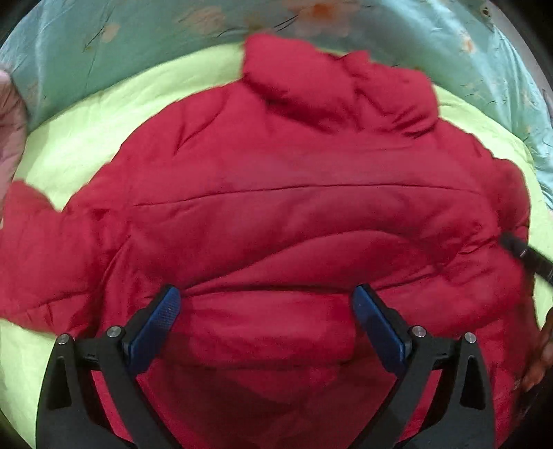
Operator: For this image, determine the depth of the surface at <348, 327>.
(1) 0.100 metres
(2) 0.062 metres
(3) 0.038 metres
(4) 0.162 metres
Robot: 1
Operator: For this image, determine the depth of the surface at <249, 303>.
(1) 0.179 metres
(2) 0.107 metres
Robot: 2
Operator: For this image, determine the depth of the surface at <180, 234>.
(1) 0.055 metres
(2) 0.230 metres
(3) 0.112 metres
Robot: 3
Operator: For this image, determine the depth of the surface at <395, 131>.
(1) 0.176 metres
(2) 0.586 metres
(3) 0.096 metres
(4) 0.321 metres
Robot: 1
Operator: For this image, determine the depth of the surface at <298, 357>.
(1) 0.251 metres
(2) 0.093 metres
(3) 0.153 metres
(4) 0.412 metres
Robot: 2
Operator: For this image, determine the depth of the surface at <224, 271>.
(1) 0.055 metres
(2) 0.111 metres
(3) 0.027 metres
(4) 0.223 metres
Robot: 2
